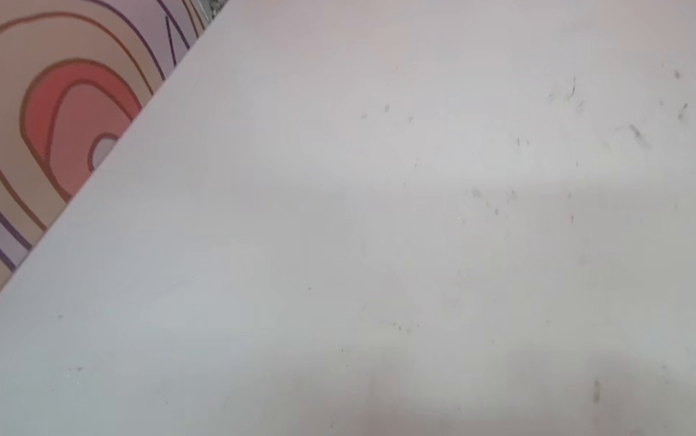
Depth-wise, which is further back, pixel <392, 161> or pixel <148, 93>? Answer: Pixel <148, 93> sits farther back.
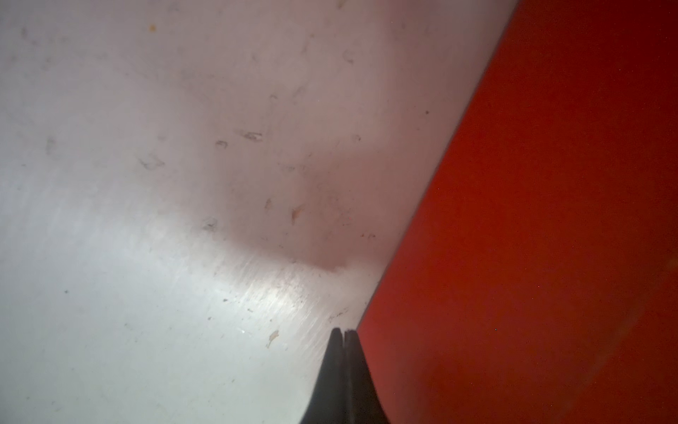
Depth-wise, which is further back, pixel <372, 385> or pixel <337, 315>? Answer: Pixel <337, 315> sits farther back.
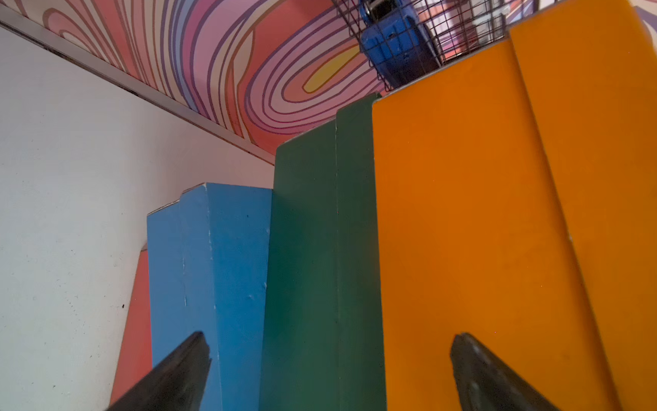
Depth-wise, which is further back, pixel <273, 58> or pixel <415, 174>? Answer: Pixel <273, 58> sits farther back.
